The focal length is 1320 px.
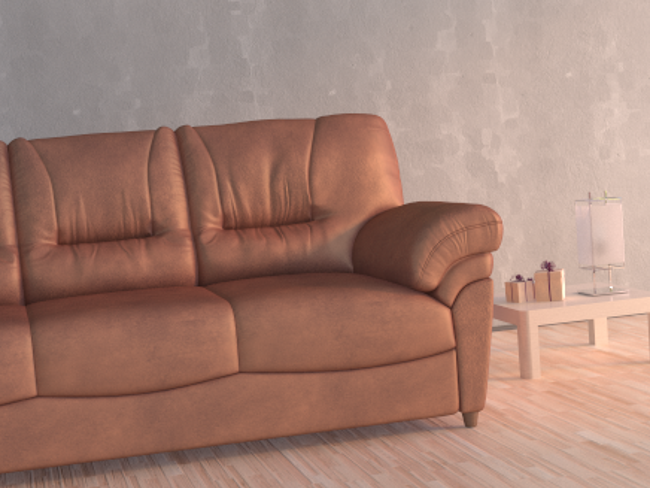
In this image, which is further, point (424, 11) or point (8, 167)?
point (424, 11)

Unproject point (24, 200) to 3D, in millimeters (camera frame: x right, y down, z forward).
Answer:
(-963, -138, 4217)

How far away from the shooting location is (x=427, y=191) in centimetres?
562

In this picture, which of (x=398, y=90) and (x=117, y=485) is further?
(x=398, y=90)

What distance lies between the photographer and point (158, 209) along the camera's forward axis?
4293 millimetres

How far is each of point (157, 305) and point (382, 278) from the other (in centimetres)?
77

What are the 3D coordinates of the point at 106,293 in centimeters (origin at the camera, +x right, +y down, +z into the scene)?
(-68, 15, 411)

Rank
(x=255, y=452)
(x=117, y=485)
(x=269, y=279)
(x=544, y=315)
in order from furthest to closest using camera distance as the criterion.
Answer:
(x=544, y=315)
(x=269, y=279)
(x=255, y=452)
(x=117, y=485)

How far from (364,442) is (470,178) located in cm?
211

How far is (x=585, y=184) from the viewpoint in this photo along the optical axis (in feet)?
19.0

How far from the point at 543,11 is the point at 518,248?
3.32ft

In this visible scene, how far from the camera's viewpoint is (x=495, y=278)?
5.72 metres

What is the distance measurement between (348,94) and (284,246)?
4.54 ft

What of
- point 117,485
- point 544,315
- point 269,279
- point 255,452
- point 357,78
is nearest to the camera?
point 117,485

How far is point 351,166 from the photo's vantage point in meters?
4.48

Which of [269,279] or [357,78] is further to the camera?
[357,78]

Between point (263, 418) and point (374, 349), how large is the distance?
0.37 meters

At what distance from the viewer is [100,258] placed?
4.17 meters

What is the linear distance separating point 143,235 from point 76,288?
1.03ft

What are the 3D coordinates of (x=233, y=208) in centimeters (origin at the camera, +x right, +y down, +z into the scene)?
(-30, -12, 437)

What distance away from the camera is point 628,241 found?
231 inches

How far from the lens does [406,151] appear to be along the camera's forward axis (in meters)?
5.59

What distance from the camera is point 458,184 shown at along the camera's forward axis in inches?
223
